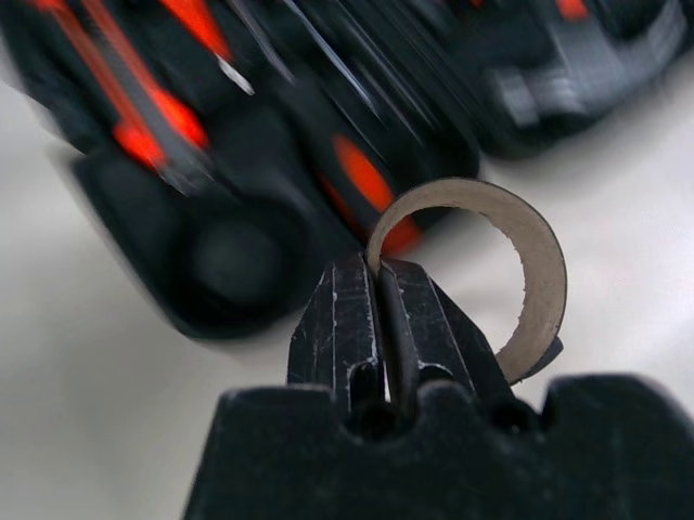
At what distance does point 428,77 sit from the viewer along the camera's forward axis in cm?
18.7

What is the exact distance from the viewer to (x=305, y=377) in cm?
6.5

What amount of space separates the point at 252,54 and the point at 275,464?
0.599 ft

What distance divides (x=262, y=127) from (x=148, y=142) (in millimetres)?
47

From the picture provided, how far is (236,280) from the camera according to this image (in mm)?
162

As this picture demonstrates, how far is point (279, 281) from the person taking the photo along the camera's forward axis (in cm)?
16.2

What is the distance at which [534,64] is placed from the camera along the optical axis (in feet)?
0.640

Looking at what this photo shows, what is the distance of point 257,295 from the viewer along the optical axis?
0.161 meters

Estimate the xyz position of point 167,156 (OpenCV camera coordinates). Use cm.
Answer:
(-7.1, -4.1, 17.0)

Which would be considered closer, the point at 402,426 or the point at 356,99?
the point at 402,426

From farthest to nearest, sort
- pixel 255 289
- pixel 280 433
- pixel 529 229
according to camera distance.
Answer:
pixel 255 289, pixel 529 229, pixel 280 433

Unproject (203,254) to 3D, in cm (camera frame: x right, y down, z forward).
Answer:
(-5.4, -0.1, 16.4)

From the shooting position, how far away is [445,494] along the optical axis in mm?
47

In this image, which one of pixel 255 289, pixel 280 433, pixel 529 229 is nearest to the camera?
pixel 280 433

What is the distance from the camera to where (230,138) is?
6.95 inches

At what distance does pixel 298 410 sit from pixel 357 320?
20 mm

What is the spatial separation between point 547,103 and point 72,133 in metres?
0.204

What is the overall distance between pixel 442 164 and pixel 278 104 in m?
0.074

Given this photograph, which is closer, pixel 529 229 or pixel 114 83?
pixel 529 229

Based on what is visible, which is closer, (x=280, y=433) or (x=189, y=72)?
(x=280, y=433)

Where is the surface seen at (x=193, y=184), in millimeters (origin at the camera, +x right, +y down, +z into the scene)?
(-60, -29, 170)

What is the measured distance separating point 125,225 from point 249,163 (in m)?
0.054

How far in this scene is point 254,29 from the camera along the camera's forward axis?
19.2cm
